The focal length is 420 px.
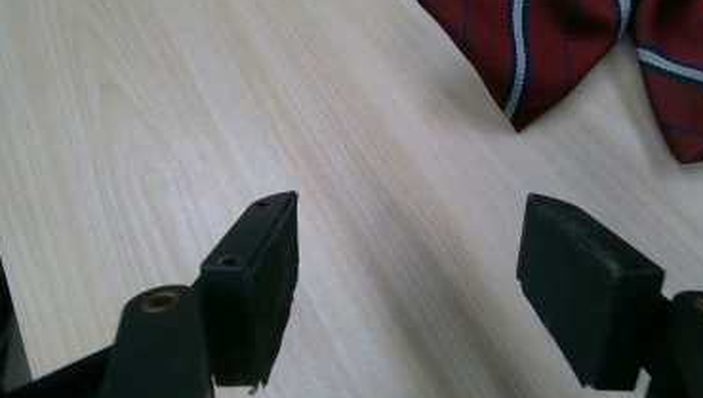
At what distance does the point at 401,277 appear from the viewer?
5.66 inches

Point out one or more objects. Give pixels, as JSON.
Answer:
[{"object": "red tie", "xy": [650, 48]}]

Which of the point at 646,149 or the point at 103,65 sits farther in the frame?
the point at 103,65

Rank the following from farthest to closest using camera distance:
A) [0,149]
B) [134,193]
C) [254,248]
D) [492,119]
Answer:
[0,149] → [134,193] → [492,119] → [254,248]

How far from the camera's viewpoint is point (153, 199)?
0.170 meters

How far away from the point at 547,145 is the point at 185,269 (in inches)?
5.56

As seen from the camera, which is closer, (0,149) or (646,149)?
(646,149)

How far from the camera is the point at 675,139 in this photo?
12.8cm

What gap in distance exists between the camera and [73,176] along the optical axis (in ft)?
0.595

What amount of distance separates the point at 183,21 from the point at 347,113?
9.3 centimetres

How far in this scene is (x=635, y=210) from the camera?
133mm

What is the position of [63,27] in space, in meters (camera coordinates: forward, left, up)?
(0.205, 0.140, 0.084)

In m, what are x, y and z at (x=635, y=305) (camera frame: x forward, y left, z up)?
(0.065, -0.046, -0.017)

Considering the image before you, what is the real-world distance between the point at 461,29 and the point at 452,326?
0.318 ft

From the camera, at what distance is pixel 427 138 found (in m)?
0.154

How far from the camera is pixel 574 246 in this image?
7.5cm

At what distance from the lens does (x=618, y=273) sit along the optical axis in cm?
6.5

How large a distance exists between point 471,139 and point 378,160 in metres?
0.035
